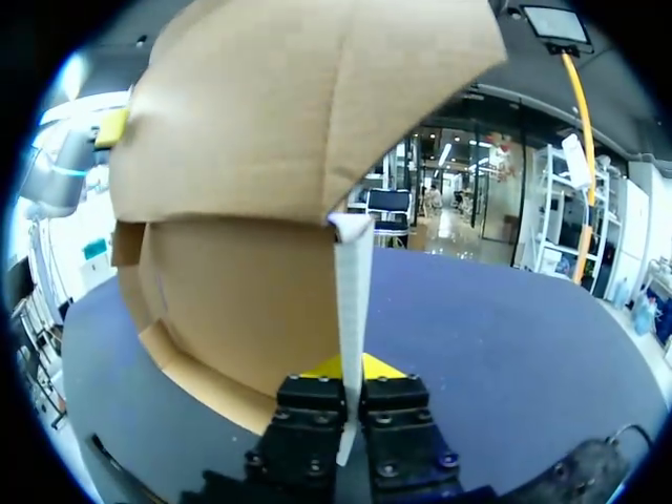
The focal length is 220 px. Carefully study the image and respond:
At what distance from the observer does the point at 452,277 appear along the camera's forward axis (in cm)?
39.1

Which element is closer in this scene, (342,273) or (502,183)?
(342,273)

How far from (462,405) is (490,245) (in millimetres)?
3780

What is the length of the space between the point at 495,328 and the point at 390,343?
14.6cm

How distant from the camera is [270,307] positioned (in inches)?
4.19

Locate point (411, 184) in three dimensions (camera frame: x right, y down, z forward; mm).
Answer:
(725, -1035, 2464)

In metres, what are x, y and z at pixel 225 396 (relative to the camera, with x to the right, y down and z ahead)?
(-0.102, 0.103, 0.136)

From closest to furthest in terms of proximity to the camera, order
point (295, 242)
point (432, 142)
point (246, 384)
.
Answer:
point (295, 242) → point (246, 384) → point (432, 142)

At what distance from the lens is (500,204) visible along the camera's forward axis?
2717 millimetres

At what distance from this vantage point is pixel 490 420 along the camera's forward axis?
4.63 inches

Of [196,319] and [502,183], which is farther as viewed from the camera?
[502,183]

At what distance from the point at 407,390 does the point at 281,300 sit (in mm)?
70

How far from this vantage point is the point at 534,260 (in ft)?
7.07

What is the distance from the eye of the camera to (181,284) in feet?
0.38

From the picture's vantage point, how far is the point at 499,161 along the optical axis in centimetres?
241.6

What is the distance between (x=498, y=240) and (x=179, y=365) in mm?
3830

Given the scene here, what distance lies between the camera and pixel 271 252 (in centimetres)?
9.6
